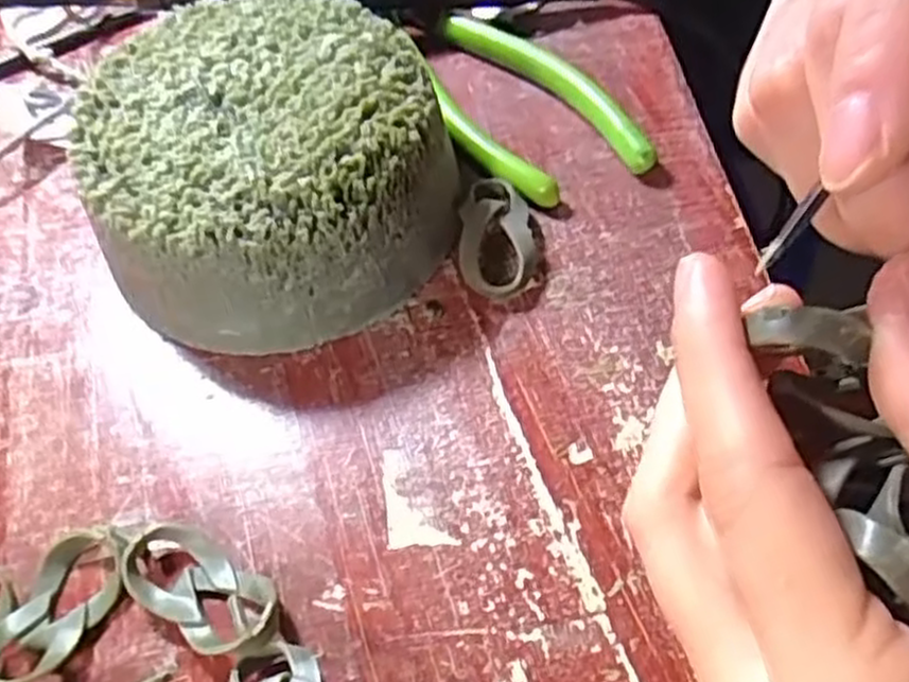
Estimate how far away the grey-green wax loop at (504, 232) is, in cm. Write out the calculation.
Edge pixels: (495, 178), (495, 301)
True size ≈ 3.8 cm
Size in the image = 301 - 178 = 123 px
Focal length ≈ 820 px
Depth = focal length × true size / size in the image = 820 × 3.8 / 123 = 25.3 cm
